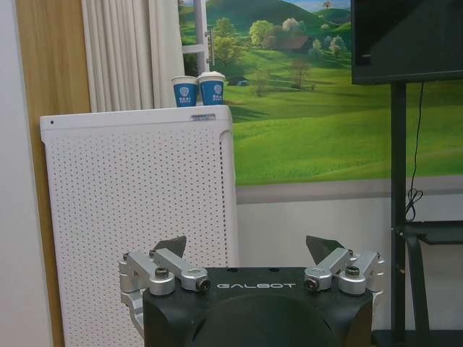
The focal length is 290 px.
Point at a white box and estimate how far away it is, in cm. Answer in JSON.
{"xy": [137, 217], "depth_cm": 83.6}
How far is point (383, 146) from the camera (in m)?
1.246
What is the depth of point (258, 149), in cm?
127.9
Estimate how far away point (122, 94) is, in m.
1.151
